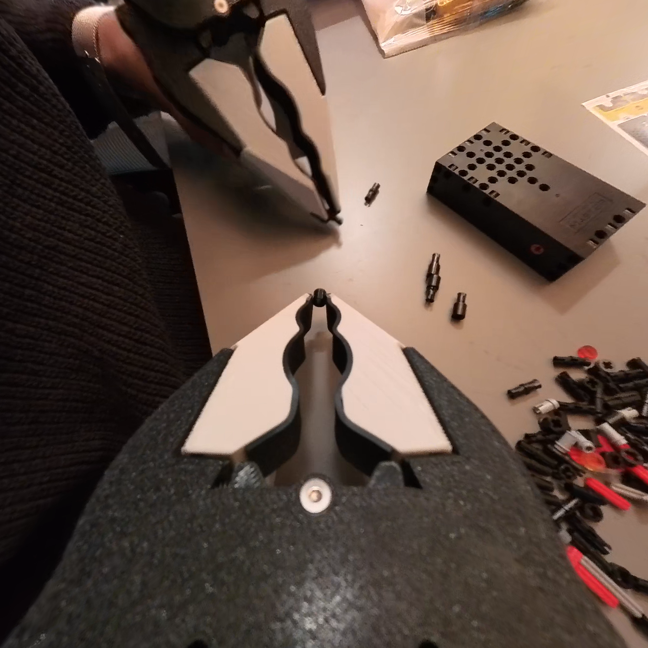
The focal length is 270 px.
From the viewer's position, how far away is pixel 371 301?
0.174m

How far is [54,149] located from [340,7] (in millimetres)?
366

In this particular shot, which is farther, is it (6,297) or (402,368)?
(6,297)

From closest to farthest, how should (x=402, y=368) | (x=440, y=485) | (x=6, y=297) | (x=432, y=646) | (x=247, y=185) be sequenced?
1. (x=432, y=646)
2. (x=440, y=485)
3. (x=402, y=368)
4. (x=6, y=297)
5. (x=247, y=185)

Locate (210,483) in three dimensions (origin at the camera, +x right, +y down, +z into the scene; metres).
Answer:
(-0.024, 0.034, 0.058)

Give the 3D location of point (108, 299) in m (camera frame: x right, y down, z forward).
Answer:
(-0.119, -0.013, 0.150)

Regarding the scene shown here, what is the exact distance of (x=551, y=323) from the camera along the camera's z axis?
0.518ft

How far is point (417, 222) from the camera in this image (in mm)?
193

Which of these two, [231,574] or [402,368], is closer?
[231,574]

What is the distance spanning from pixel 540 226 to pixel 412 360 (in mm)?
132

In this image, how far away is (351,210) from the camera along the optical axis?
7.99 inches

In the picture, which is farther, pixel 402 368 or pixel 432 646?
pixel 402 368

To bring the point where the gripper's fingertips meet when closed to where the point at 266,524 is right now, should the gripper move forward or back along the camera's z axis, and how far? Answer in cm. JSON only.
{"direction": "back", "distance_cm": 10.5}

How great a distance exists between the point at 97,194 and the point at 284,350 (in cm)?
15.1

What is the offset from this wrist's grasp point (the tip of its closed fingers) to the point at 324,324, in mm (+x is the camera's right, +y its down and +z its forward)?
(0, 15, 18)

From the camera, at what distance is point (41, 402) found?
0.411 ft

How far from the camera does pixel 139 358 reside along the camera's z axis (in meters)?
0.153

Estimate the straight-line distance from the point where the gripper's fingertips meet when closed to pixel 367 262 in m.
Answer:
0.052

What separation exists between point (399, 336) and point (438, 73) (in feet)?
0.875

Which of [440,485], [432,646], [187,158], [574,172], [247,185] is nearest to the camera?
[432,646]

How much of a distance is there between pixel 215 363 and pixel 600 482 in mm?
175

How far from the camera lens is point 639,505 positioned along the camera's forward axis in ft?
0.402

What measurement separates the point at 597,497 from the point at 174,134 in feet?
1.301

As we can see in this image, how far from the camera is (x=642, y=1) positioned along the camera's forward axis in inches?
10.58

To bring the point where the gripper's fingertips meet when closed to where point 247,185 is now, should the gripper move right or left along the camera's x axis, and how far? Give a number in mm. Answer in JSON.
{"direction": "left", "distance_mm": 62}

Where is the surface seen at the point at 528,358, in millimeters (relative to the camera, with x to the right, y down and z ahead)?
(114, 19, 152)

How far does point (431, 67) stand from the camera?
0.850ft
